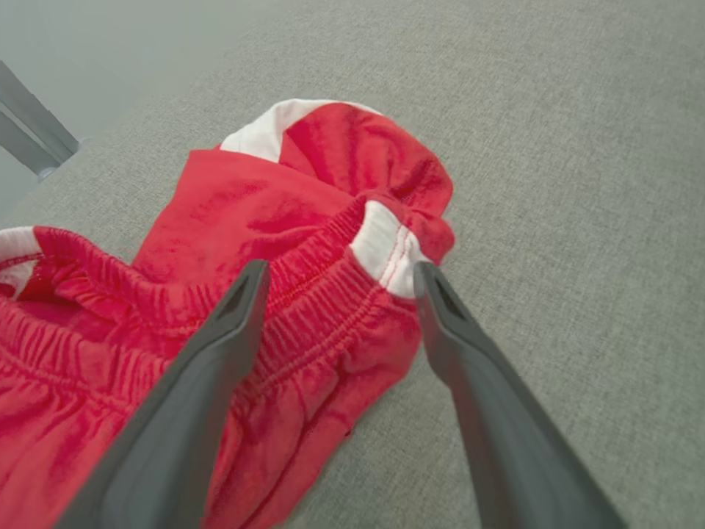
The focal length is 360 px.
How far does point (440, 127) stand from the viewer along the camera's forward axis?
0.208 metres

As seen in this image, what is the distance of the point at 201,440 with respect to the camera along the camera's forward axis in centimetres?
6.4

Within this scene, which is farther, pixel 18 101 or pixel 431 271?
pixel 18 101

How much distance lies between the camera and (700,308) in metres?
0.154

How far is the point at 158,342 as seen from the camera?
0.422ft

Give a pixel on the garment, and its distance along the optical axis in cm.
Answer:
[272,198], 14.5 cm

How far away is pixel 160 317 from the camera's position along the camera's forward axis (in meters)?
0.130

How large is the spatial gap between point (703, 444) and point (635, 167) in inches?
5.03

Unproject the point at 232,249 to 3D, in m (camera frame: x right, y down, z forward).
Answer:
(-0.048, -0.006, 0.140)

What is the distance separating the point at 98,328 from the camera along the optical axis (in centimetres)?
13.8

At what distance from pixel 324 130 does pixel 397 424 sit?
132 mm

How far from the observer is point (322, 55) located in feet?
0.876

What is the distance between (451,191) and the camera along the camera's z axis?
183mm

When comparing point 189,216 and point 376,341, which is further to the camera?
point 189,216

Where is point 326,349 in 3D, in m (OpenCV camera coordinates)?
(-0.008, 0.027, 0.113)

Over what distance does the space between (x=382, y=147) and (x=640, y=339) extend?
0.445 feet

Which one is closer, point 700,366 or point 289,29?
point 700,366

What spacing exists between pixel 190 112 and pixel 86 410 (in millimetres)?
224
